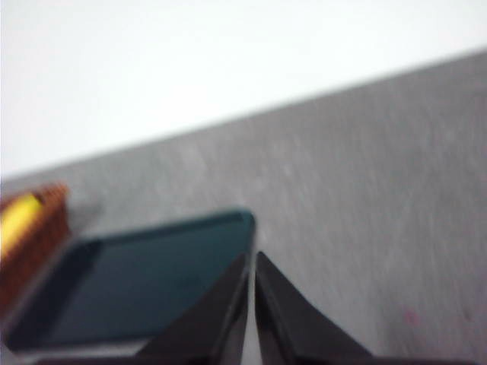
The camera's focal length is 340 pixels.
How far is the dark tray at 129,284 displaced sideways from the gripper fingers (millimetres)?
left 131
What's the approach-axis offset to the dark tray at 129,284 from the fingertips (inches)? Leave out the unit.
8.1
